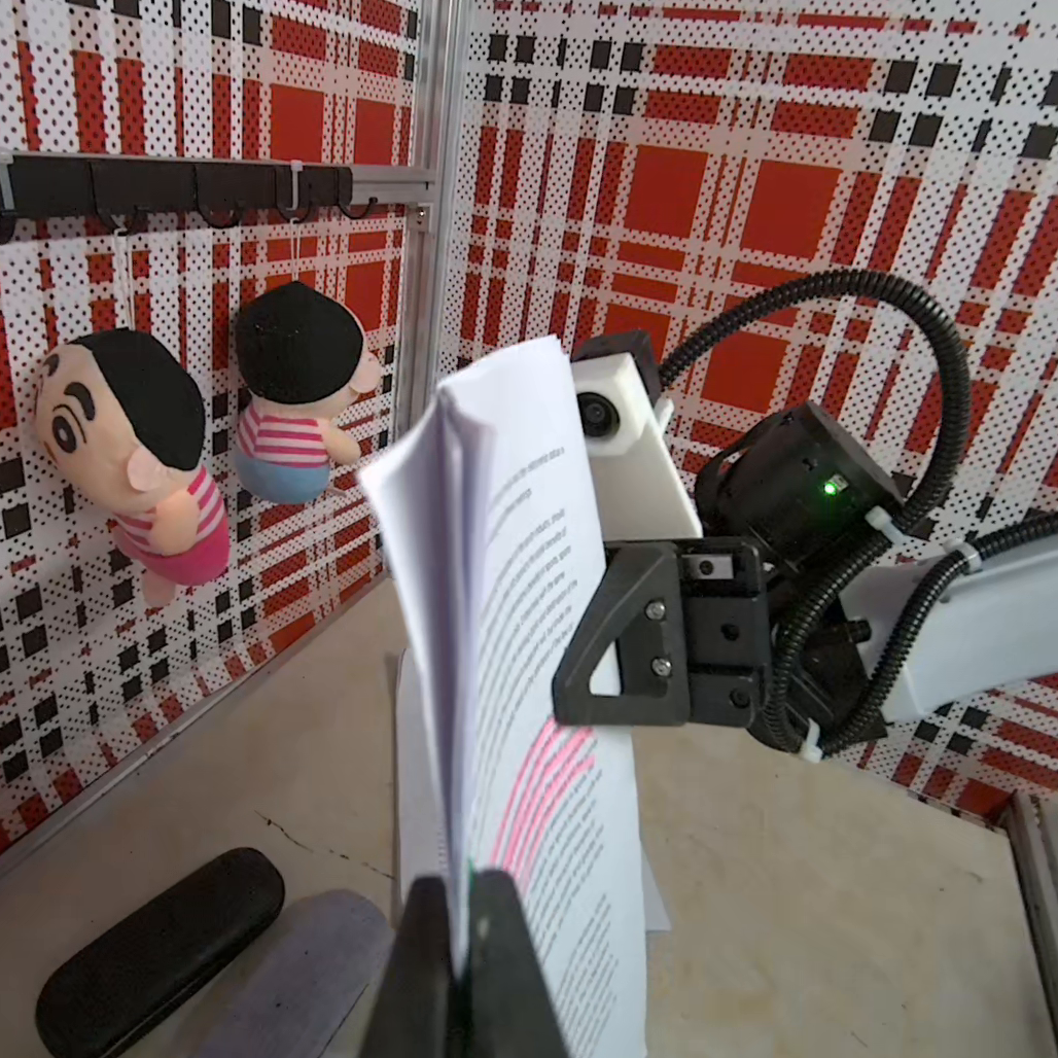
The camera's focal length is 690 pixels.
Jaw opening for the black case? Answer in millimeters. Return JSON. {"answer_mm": 64}
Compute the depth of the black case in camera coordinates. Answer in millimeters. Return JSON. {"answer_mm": 454}
